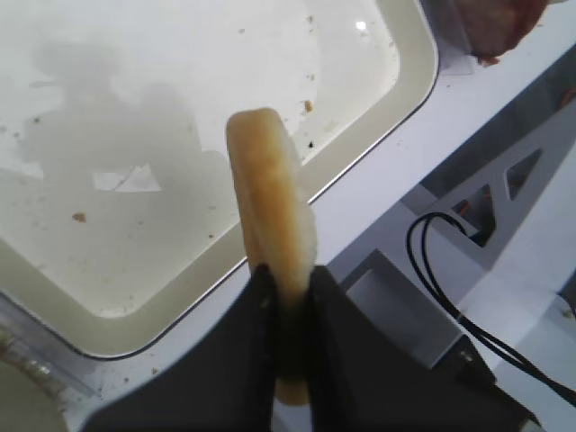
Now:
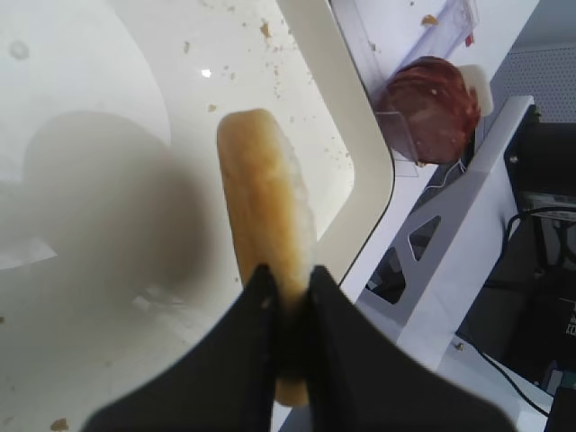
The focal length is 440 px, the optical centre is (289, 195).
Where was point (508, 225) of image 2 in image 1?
out of view
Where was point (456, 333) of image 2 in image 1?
[560, 294]
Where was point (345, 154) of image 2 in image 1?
[388, 43]
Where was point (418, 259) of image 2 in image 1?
[513, 199]
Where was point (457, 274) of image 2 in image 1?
[559, 222]
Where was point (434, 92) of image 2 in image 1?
out of view
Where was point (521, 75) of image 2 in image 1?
out of view
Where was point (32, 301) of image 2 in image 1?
[61, 108]
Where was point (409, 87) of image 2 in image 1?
out of view
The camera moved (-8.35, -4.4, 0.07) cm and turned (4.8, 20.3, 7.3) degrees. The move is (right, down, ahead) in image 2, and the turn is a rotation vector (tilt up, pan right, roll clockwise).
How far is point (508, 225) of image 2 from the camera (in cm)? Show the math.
Match in image 1: out of view, so can't triangulate
Estimated depth ≈ 45.1 cm
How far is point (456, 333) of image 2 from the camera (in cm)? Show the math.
Match in image 1: (560, 294)
Lens distortion: small
Without the rotation = (560, 294) rotated by (-4.8, -20.3, -7.3) degrees = (391, 295)
Parallax in x = 391 − 456 = -65 px
Pixels from centre = 391 − 289 = 102 px
Depth = (focal length × move right − pixels from centre × move ahead) ÷ parallax = (440 × (-8.35) − 102 × 0.07) ÷ (-65) = (-3674 − 7.14) ÷ (-65) = -3681.14 ÷ (-65) = 56.6 cm
